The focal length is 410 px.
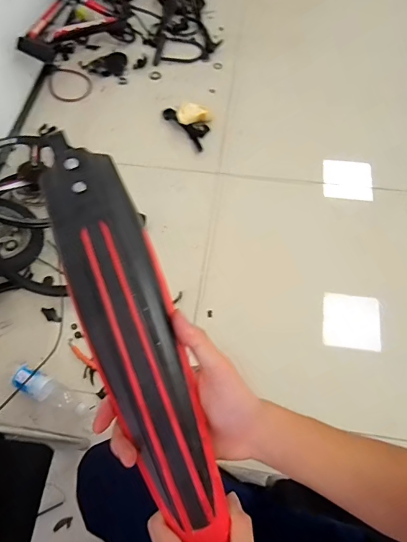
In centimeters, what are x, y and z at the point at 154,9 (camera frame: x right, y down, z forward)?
(-21.8, -115.9, 174.6)

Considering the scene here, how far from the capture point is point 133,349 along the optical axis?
1.054 feet

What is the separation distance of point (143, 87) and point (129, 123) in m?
0.166

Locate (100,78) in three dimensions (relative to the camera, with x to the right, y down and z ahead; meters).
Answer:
(-0.431, -0.807, 1.665)

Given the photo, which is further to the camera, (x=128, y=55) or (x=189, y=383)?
(x=128, y=55)

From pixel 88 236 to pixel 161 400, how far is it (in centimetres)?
14.4

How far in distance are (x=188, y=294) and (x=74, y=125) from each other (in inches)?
35.29

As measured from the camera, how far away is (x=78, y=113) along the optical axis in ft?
5.317

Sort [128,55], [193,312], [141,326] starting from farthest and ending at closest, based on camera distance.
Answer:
[128,55] → [193,312] → [141,326]

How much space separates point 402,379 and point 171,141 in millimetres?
1100

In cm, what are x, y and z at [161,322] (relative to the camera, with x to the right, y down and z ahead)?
(-3.4, 4.2, 33.5)

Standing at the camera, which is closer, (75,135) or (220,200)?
(220,200)

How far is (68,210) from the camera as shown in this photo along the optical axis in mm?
336

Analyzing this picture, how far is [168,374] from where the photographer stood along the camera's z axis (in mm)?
324

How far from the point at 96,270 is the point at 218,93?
1.491 metres

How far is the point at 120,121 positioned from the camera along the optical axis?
1580 millimetres

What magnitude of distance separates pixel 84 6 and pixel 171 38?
40.2cm

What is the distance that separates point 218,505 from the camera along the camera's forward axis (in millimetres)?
346

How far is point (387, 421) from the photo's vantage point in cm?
120.4

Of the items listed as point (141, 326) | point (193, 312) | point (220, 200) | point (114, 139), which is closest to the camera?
point (141, 326)

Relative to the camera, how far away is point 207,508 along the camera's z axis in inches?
13.21

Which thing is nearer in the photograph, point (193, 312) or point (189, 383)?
point (189, 383)

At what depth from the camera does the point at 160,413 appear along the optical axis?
0.321 metres
